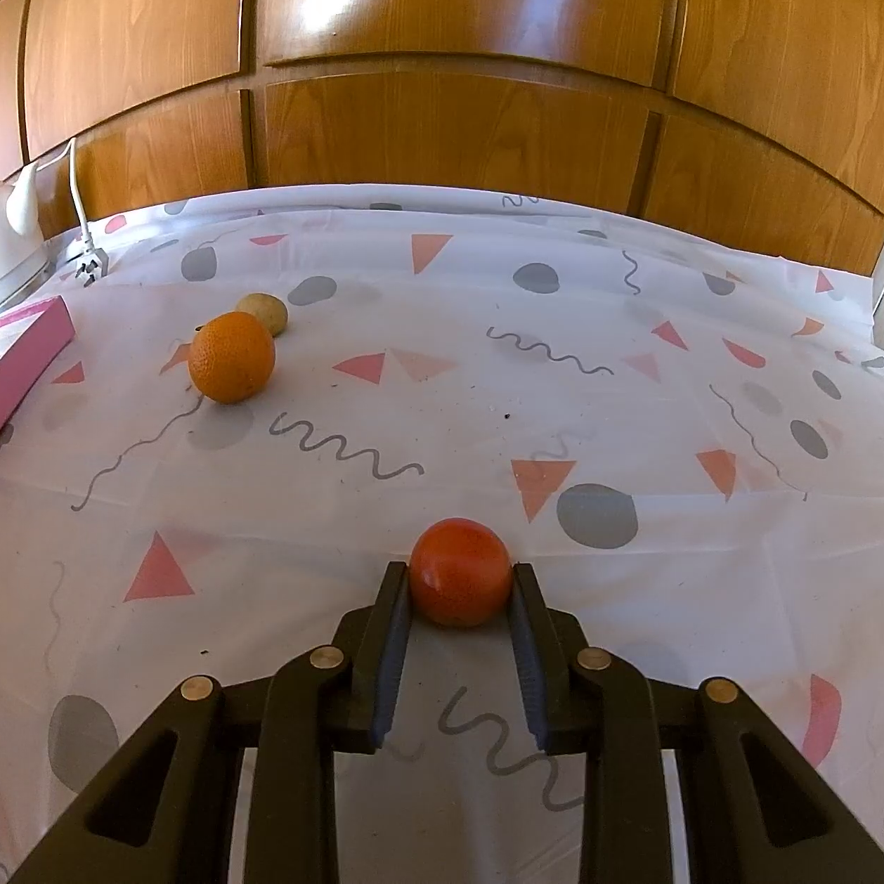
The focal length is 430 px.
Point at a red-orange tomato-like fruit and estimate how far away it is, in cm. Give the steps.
Pixel: (459, 568)
Edges: (460, 518), (460, 629)
Apparent span = 629 - 518 = 111 px
True span: about 3.0 cm
Distance = focal length * true span / apparent span = 430 * 3.0 / 111 = 11.6 cm
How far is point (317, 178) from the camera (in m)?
0.338
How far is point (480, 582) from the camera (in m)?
0.107
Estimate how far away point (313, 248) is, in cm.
24.0
